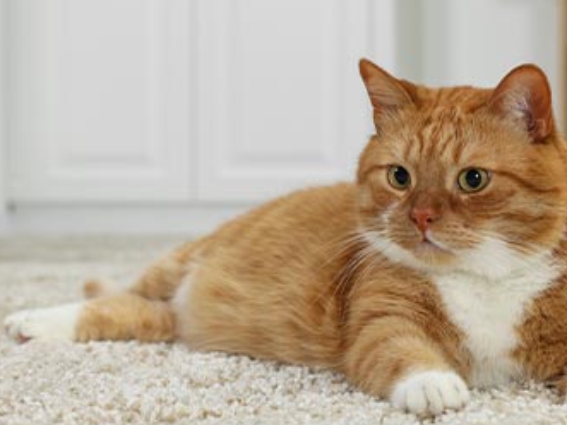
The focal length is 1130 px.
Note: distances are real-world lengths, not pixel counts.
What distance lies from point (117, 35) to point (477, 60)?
1.08 metres

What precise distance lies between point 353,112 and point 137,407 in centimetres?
239

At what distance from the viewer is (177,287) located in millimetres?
1232

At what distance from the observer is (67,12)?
134 inches

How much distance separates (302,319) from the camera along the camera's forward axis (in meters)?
1.02

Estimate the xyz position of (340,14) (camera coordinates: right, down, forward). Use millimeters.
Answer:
(160, -561, 3195)

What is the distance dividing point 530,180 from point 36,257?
1538 millimetres

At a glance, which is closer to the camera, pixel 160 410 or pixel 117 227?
pixel 160 410

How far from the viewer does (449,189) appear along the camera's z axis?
35.1 inches

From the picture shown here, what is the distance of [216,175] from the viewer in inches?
130

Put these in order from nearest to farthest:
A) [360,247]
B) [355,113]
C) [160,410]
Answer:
[160,410], [360,247], [355,113]

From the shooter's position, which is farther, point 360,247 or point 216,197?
point 216,197

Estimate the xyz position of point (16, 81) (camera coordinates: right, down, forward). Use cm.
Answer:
(-79, -39, 344)

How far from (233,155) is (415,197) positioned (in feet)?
7.92

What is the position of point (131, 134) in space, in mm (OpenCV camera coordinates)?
(-444, -228, 3353)

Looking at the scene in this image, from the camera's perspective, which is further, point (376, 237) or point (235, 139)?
point (235, 139)

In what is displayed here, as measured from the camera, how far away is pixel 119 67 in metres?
3.37

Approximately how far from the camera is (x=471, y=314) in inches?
35.7

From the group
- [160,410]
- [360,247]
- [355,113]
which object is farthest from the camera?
[355,113]

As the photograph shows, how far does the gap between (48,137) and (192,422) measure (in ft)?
8.94

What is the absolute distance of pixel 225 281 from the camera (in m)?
1.10

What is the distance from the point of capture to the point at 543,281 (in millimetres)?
902

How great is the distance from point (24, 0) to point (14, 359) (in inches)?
99.9
